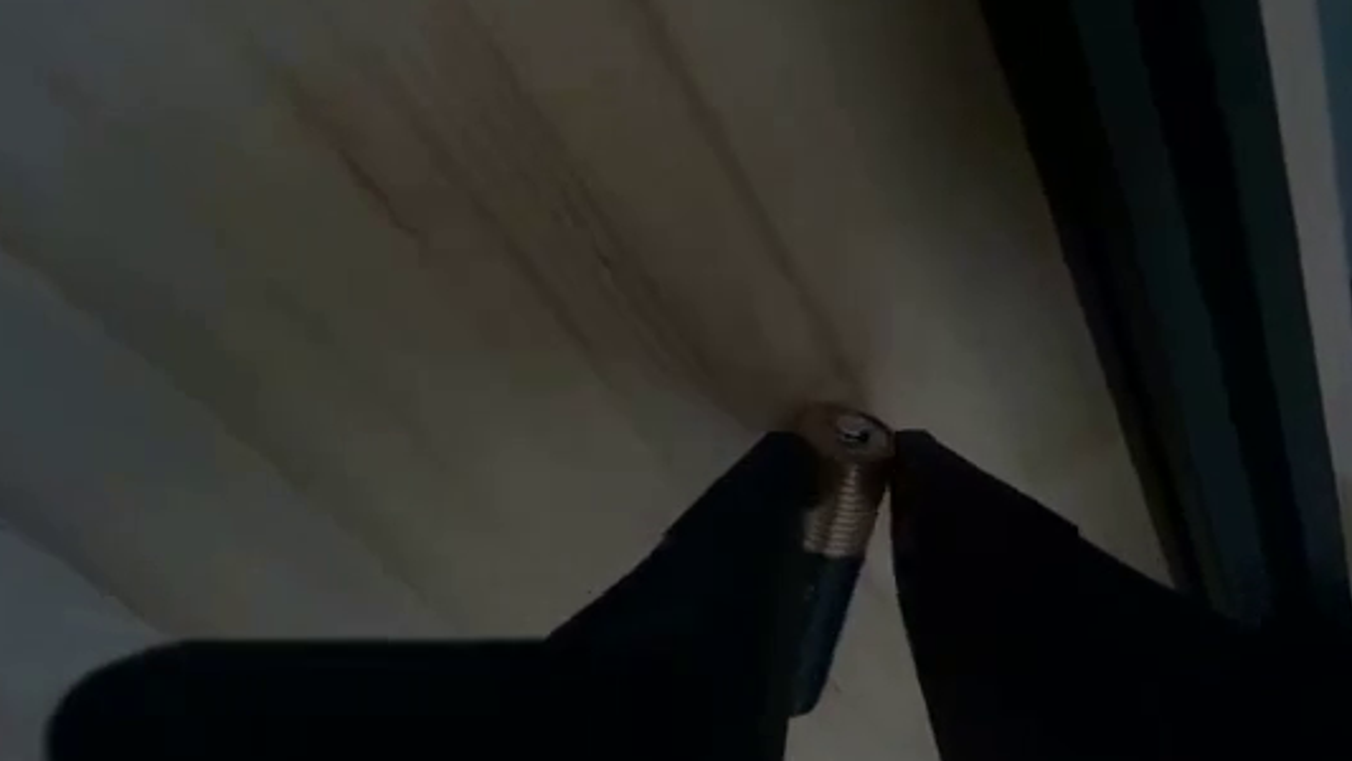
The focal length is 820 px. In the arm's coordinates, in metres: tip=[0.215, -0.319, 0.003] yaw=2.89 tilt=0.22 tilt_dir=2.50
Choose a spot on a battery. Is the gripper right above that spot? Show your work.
Battery: at (830, 473)
Going straight down, the gripper lands at: (824, 437)
Offset right in the picture ≈ 0.000 m
Offset up in the picture ≈ -0.004 m
Picture right, in the arm's axes = (cos(yaw), sin(yaw)) = (cos(2.89), sin(2.89)) = (-0.969, 0.249)
Picture up, in the arm's axes = (-sin(yaw), cos(yaw)) = (-0.249, -0.969)
Move = offset right × picture right + offset up × picture up = 0.000 × (-0.969, 0.249) + (-0.004) × (-0.249, -0.969) = (0.001, 0.004) m
Target = tip + move = (0.215, -0.319) + (0.001, 0.004) = (0.216, -0.315) m
Distance to move = √(0.001² + 0.004²) = 0.004 m
Lined up (within 0.02 m)? 0.004 < 0.02, so yes
